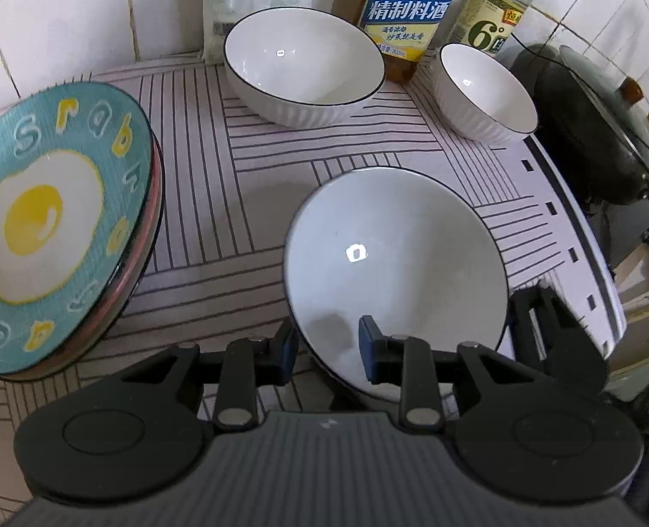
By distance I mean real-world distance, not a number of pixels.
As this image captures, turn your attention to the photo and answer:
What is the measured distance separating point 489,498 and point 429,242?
0.146 metres

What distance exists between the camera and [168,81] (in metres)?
0.219

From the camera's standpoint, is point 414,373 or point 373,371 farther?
point 373,371

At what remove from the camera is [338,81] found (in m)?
0.226

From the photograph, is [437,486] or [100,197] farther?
[100,197]

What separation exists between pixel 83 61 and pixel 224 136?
0.621 feet

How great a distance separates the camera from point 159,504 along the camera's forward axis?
0.037m

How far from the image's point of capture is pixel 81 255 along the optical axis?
140 millimetres

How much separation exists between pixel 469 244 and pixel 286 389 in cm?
12.3

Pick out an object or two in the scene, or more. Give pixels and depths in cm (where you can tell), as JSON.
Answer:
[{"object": "large white bowl", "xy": [400, 258], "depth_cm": 17.3}, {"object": "small white bowl", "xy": [486, 95], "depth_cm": 27.1}, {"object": "striped mat", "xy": [237, 189], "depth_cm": 19.2}, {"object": "lid", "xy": [607, 81]}]

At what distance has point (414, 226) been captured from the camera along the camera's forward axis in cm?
17.0

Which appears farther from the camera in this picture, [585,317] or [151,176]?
[585,317]

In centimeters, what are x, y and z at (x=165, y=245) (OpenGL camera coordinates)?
(-9.0, 1.0, -17.0)

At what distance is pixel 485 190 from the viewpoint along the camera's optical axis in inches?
9.59

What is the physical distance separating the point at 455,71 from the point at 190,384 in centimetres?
32.2

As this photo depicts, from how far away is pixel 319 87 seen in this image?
0.230 m

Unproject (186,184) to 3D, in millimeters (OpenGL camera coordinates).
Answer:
(-86, 49, -187)

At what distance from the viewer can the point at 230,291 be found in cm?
16.8
